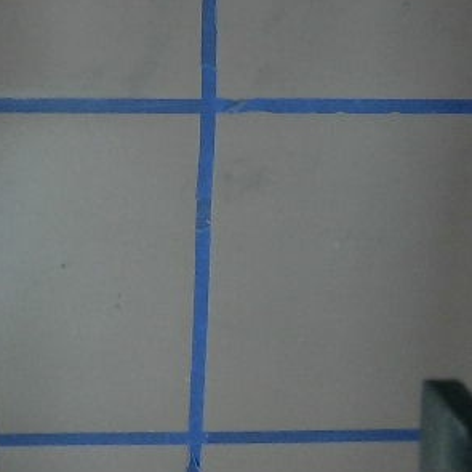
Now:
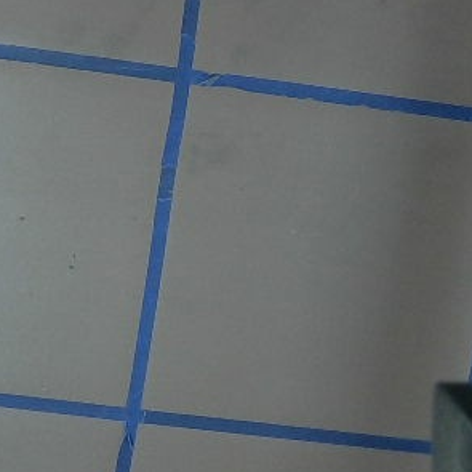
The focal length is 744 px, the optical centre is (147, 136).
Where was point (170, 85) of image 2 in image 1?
[196, 117]
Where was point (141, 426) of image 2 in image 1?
[205, 447]
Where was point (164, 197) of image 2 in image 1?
[202, 228]
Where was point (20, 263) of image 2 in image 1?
[66, 309]
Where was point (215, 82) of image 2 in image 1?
[241, 108]
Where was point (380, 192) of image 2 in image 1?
[420, 196]
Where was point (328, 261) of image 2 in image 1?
[374, 270]
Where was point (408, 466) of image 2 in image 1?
out of view
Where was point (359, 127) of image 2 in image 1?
[392, 134]
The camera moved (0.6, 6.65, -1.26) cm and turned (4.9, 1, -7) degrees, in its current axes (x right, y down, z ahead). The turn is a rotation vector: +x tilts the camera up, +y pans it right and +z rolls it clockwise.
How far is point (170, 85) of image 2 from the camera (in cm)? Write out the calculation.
Same point in image 1: (196, 117)
Lens distortion: small
Without the rotation = (196, 117) rotated by (-4.9, -1, 7) degrees = (181, 186)
Disparity in y = 186 - 85 = 101 px
Pixels from centre = 186 - 136 = 50 px
Depth = (focal length · move down - pixels from centre · move ahead) / disparity = (744 · 6.65 - 50 · (-1.26)) / 101 = (4947.6 - (-63)) / 101 = 5010.6 / 101 = 49.6 cm
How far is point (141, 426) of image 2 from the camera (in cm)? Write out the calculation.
Same point in image 1: (205, 447)
Lens distortion: small
Without the rotation = (205, 447) rotated by (-4.9, -1, 7) degrees = (150, 529)
Disparity in y = 529 - 426 = 103 px
Pixels from centre = 529 - 136 = 393 px
Depth = (focal length · move down - pixels from centre · move ahead) / disparity = (744 · 6.65 - 393 · (-1.26)) / 103 = (4947.6 - (-495.18)) / 103 = 5442.78 / 103 = 52.8 cm
